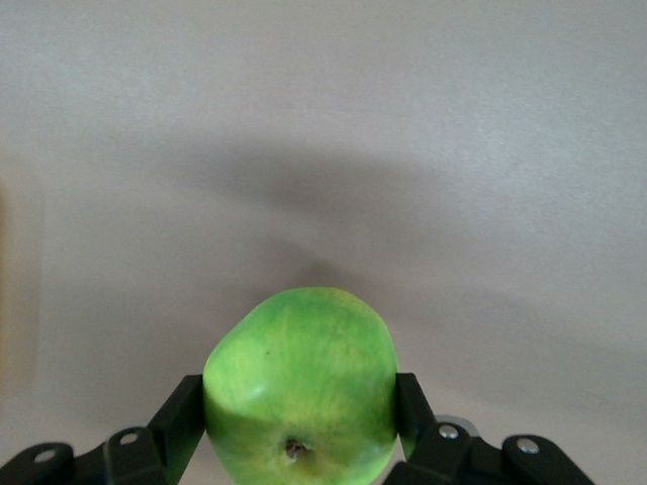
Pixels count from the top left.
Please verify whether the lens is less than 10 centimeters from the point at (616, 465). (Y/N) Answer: N
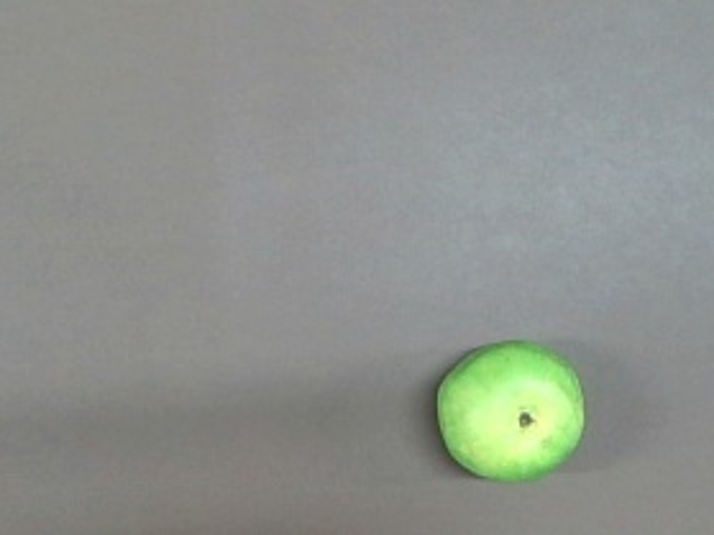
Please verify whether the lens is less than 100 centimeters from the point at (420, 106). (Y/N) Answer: Y
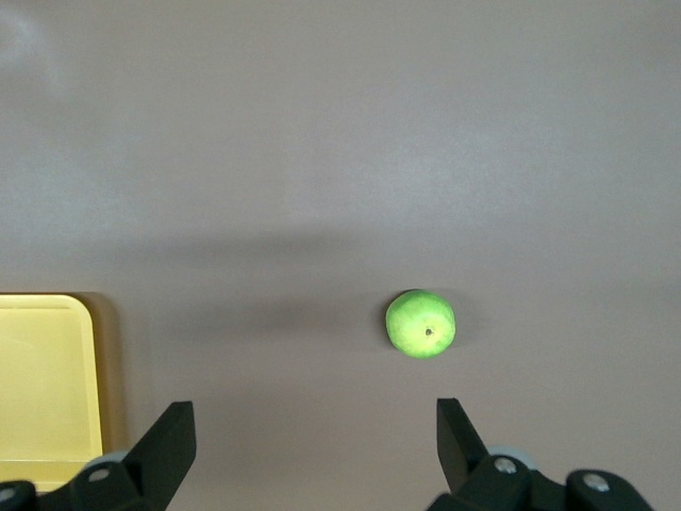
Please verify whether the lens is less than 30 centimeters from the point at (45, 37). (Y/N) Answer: N
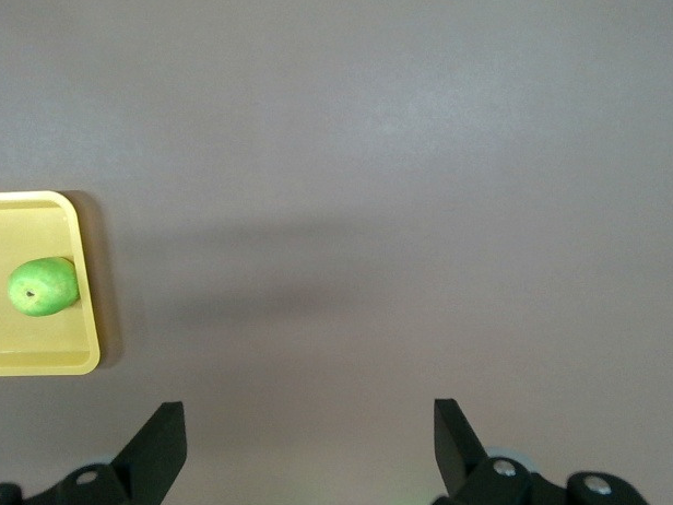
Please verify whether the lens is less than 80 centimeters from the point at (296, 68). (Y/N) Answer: Y
